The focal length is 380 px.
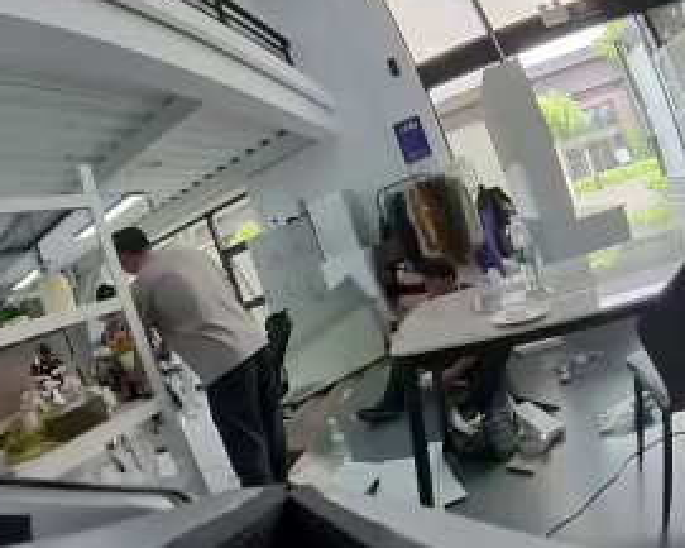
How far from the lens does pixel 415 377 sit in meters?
1.03

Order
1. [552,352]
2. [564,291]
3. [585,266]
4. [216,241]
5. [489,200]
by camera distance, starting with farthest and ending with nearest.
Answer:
[216,241] > [489,200] > [552,352] > [585,266] > [564,291]

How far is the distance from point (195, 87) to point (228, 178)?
101.33 inches

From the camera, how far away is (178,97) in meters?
2.64

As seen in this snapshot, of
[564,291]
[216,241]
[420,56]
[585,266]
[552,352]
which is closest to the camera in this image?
[564,291]

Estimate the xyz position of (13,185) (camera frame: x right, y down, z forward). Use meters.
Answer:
(-2.846, -0.831, 2.591)

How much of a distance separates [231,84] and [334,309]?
2.42 m

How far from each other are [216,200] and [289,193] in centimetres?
125.0

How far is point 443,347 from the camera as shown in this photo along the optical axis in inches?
37.69

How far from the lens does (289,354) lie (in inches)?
164.96

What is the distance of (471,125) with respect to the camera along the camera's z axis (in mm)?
4253

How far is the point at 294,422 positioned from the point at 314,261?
182.1 centimetres

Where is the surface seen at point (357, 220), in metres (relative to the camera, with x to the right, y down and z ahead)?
(0.168, -0.576, 4.136)

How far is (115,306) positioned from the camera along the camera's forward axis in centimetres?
124.3

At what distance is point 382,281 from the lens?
3930mm

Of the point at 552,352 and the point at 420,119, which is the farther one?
the point at 420,119

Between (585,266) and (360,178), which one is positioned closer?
(585,266)

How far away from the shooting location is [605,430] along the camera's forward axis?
4.593 ft

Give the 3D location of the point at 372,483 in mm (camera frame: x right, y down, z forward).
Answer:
(158, 959, 1614)

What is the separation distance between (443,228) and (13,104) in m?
3.64

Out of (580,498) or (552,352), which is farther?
(552,352)

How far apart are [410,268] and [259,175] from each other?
2265 millimetres

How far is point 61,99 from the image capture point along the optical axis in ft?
6.62
